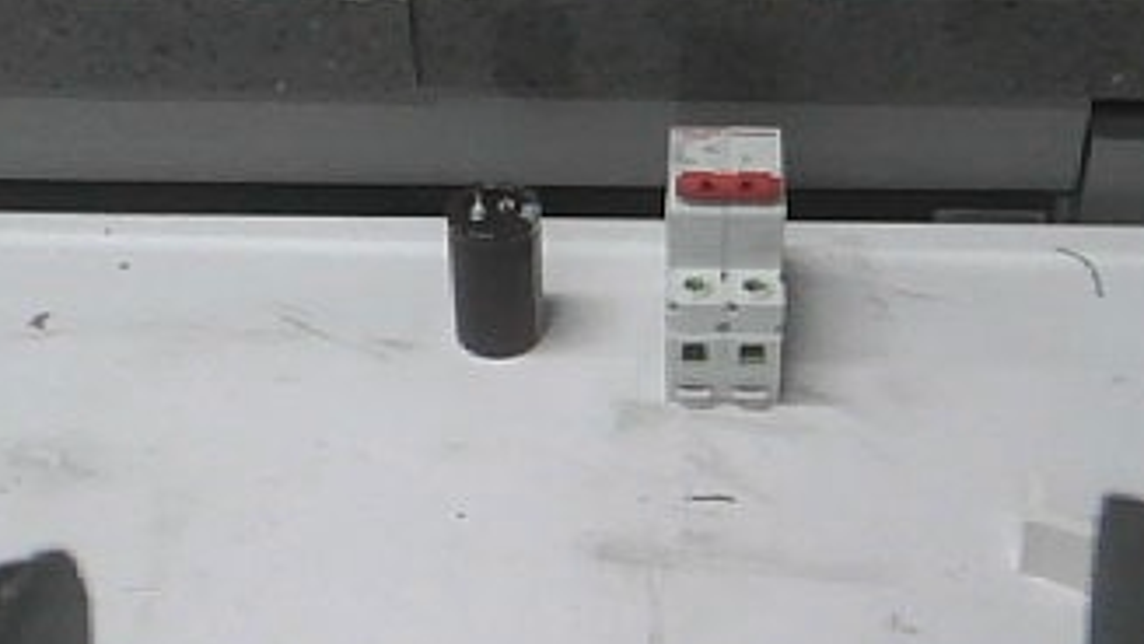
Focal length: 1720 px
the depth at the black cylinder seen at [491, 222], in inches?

about 20.8 inches

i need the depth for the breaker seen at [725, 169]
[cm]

about 51.0 centimetres

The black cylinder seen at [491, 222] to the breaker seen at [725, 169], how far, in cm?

about 7.4 centimetres

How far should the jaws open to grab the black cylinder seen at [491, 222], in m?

about 0.027 metres

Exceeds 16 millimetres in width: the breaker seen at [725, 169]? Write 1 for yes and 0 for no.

1

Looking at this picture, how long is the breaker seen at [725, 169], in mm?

about 83 millimetres

